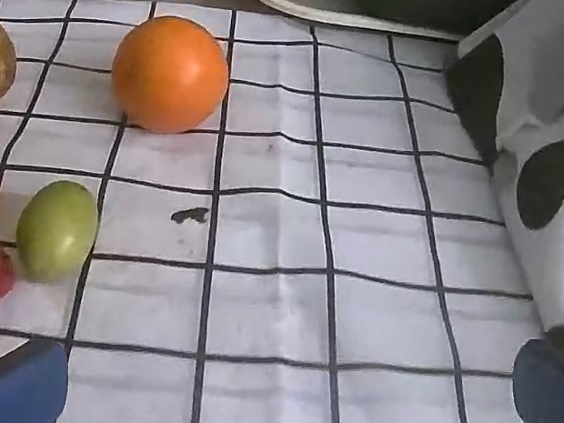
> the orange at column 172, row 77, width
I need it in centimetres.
About 5.0cm across.
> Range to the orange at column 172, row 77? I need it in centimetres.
28.3cm or so.
